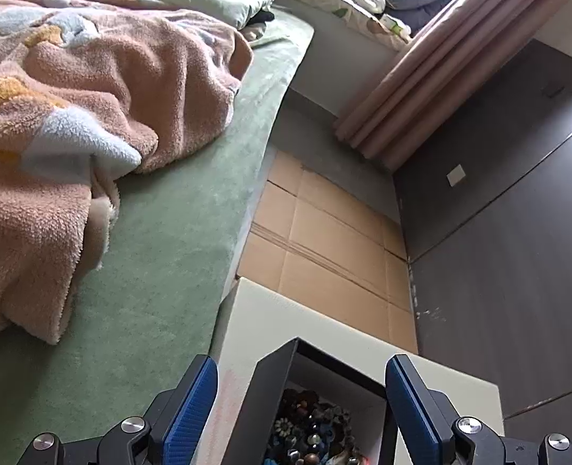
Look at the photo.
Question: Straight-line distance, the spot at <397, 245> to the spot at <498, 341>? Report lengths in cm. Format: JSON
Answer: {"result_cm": 67}

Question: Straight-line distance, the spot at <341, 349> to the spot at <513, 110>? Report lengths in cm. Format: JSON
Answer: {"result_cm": 137}

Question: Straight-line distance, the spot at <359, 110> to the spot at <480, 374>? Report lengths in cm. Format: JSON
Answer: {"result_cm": 122}

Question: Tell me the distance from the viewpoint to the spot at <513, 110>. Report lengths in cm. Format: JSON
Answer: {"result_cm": 109}

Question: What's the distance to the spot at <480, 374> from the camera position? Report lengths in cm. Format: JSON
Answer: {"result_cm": 75}

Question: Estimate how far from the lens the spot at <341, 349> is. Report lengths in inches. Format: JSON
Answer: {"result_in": 12}

